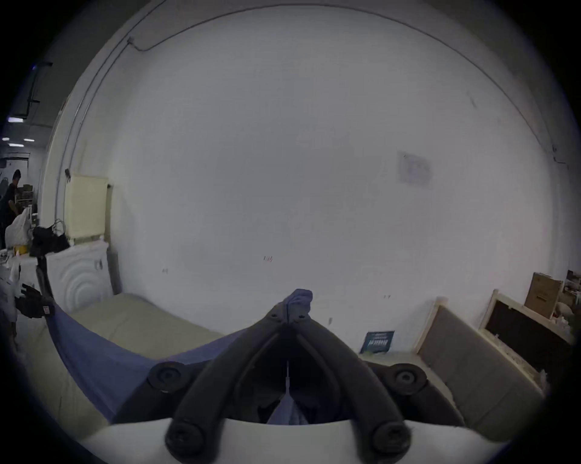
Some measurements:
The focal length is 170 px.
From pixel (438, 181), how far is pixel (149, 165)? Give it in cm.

Close to 167.9 cm.

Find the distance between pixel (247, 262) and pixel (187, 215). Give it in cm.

That's roughly 40.9 cm.

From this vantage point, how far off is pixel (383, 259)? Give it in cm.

Close to 72.1 cm.

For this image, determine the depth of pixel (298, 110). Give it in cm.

Its depth is about 69.2 cm.

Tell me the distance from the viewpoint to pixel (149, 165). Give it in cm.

Depth: 79.3 cm.

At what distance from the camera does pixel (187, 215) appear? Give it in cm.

78.8 cm from the camera.

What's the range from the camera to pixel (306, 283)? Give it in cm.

76.1 cm from the camera.

